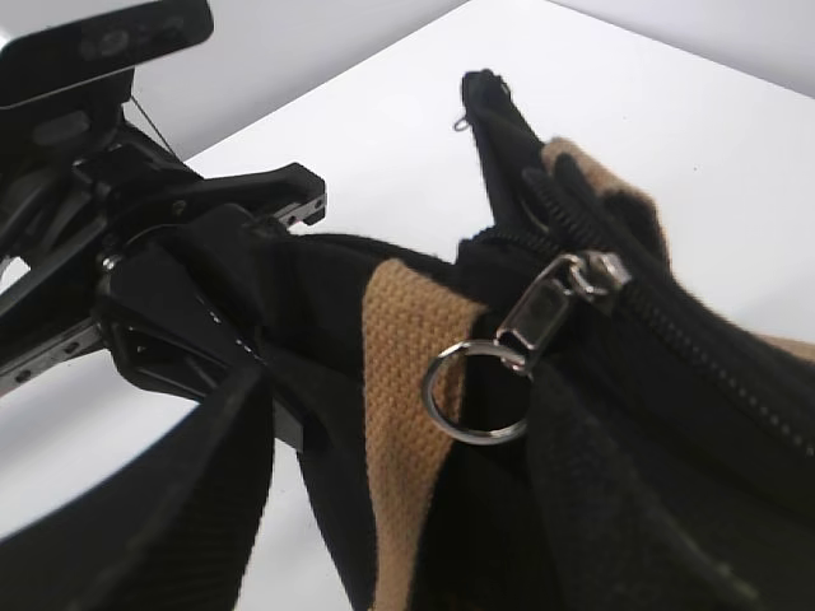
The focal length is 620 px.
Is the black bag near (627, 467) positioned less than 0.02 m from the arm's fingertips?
no
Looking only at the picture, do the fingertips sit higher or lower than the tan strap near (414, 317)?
lower
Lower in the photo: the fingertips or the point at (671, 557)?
the point at (671, 557)
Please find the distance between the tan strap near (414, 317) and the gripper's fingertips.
roughly 1.9 cm
